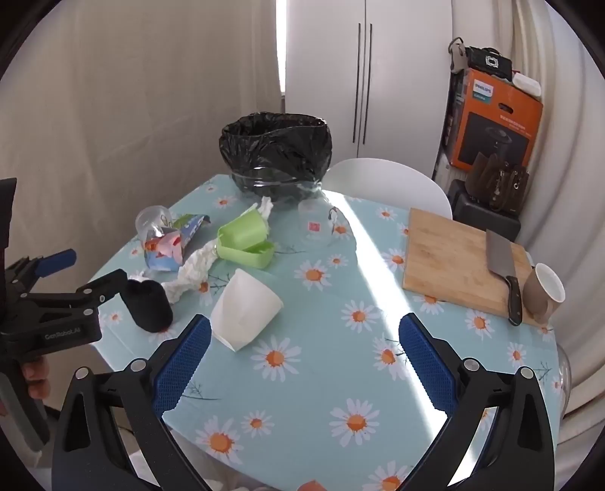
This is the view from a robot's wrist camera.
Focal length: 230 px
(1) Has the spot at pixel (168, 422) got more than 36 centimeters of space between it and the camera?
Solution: no
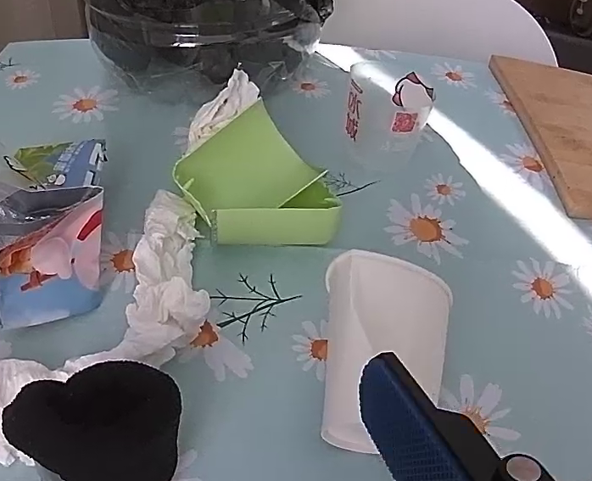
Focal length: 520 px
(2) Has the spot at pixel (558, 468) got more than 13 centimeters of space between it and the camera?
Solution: yes
